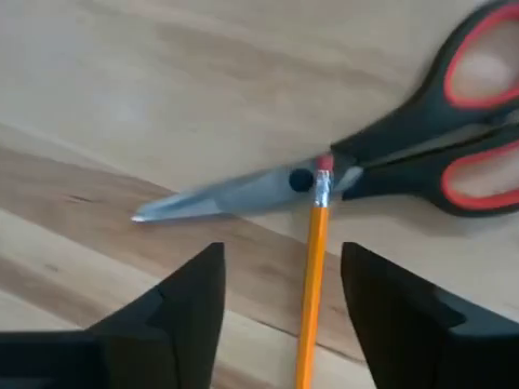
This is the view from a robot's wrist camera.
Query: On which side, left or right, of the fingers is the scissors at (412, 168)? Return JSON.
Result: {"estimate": "right"}
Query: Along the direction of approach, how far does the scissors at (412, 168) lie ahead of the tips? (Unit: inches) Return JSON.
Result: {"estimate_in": 1.3}
